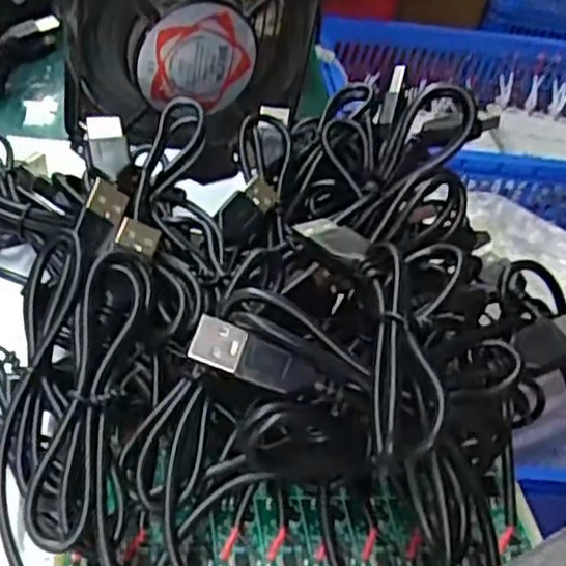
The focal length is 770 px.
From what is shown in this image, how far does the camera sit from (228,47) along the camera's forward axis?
38.0 centimetres

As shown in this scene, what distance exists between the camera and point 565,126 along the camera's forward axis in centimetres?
153.4

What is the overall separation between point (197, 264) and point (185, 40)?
0.171m

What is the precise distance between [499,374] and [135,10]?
23.0cm

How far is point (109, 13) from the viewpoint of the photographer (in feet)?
1.172

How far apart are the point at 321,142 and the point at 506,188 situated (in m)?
0.961

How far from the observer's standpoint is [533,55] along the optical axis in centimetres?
167.4

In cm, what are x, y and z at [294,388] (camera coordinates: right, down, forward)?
(0.2, 2.6, 19.4)

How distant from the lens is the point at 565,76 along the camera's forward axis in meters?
1.749

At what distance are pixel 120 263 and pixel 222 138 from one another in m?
0.220

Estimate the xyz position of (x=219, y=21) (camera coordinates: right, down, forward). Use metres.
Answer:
(-0.031, -0.126, 0.370)

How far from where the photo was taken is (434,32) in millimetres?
1574

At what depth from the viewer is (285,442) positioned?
0.196 metres

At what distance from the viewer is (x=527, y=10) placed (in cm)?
220.5

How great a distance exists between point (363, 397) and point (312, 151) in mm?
149

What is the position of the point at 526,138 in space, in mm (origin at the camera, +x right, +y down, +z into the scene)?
(426, -258, 1451)

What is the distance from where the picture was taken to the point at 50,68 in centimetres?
46.1
